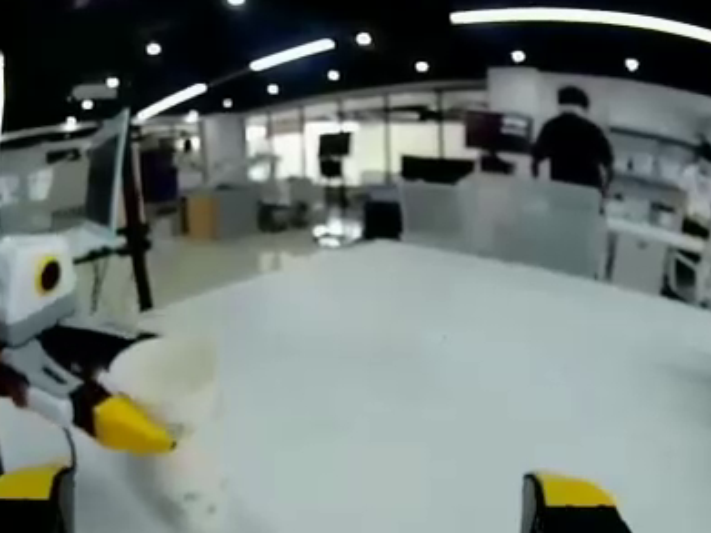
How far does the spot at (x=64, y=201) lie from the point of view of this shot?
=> Roughly 4911 mm.
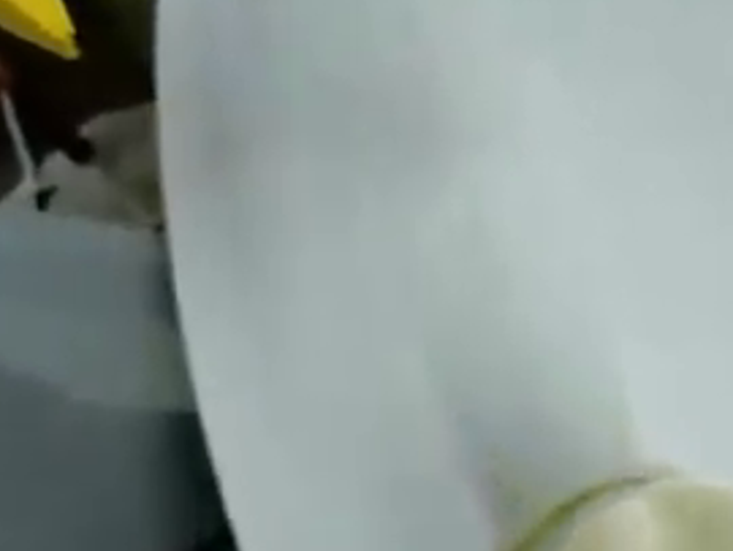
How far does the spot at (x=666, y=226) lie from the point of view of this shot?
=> Roughly 229 mm.
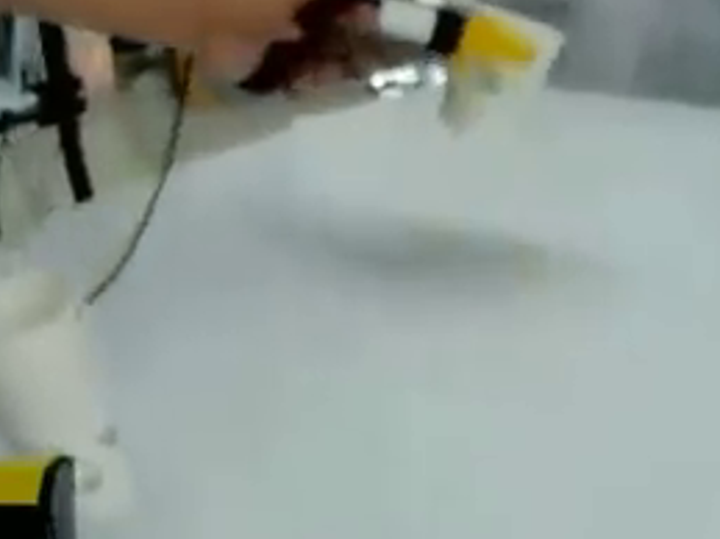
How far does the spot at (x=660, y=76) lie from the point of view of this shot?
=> Roughly 976 mm.
